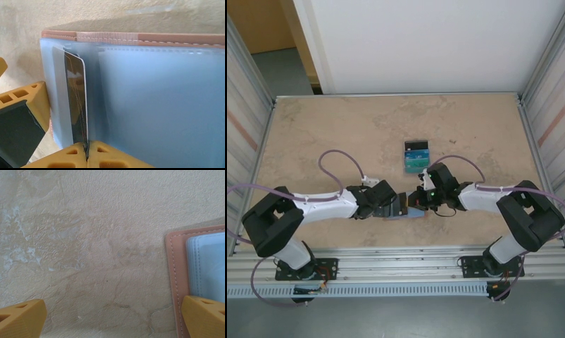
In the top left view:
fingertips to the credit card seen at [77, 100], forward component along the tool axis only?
0.028 m.
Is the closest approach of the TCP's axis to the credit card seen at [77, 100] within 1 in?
yes
